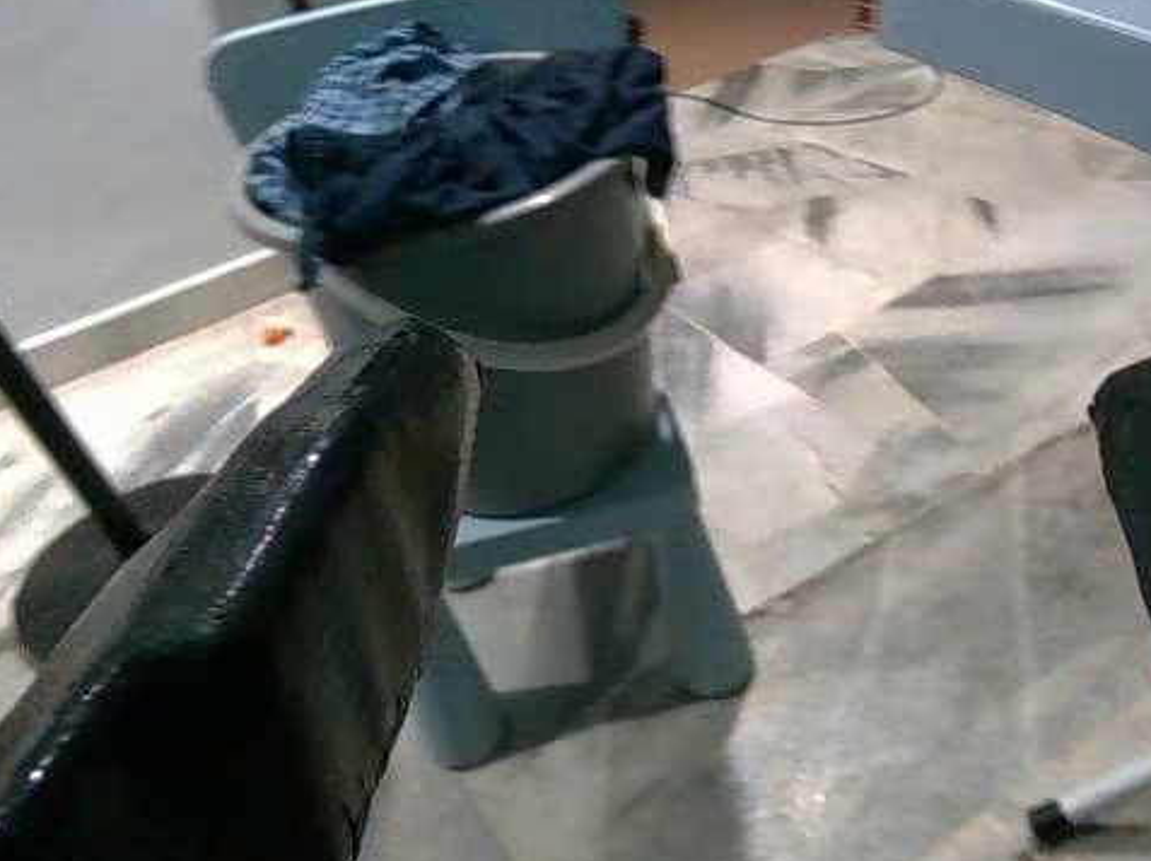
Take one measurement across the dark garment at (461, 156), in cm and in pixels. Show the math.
True size: about 26.3 cm
Edges: (302, 196), (665, 107)
Apparent size = sqrt((665 - 302)^2 + (196 - 107)^2) = 374 px
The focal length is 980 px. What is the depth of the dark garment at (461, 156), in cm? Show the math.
Depth = focal length * true size / apparent size = 980 * 26.3 / 374 = 68.9 cm
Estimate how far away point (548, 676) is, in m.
1.04
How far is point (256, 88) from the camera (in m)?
0.86
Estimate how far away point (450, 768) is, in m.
0.97
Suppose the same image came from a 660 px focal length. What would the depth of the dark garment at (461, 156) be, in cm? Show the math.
Depth = focal length * true size / apparent size = 660 * 26.3 / 374 = 46.4 cm
